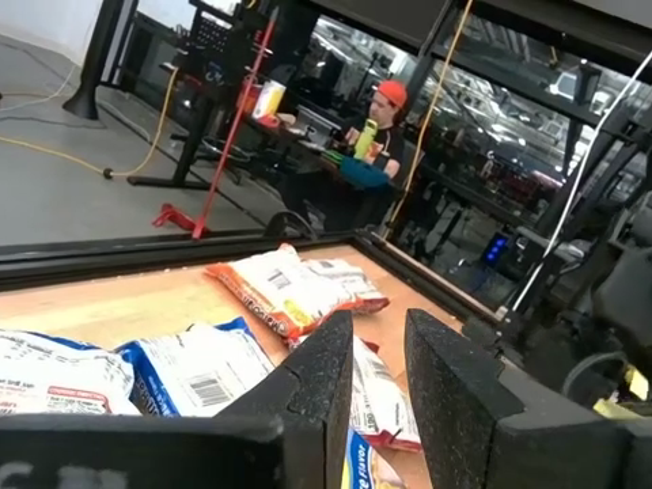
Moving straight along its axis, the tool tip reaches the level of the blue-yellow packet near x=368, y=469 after 0.116 m.
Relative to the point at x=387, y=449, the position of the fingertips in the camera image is higher.
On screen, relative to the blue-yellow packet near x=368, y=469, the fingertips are higher.
